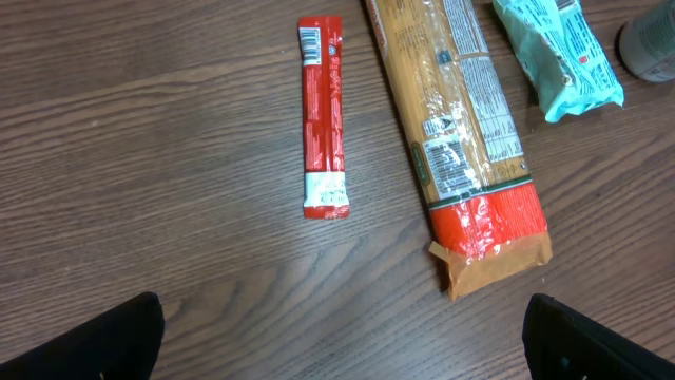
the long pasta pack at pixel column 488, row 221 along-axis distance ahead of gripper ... 0.140 metres.
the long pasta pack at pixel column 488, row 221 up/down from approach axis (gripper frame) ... Down 0.055 metres.
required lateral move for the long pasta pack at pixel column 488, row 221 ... Right.
